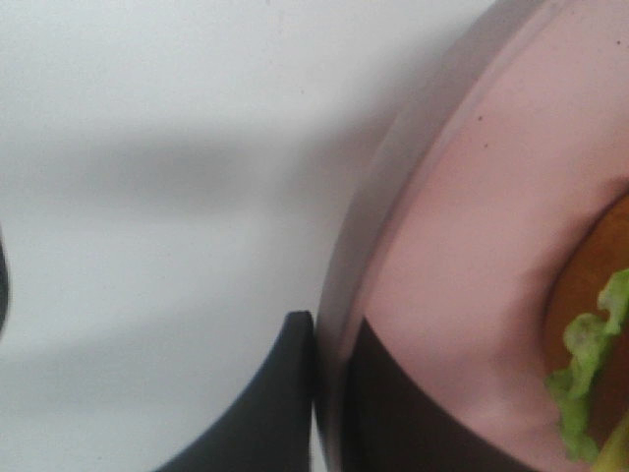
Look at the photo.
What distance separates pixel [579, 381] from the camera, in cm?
That's 11.9cm.

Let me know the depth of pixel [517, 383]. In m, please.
Pixel [517, 383] sits about 0.134m away.

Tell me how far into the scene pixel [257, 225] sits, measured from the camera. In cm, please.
Its depth is about 17.5cm.

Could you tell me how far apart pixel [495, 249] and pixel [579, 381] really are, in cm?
approx 3.8cm

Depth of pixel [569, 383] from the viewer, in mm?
Around 124mm.

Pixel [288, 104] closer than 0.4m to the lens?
Yes.

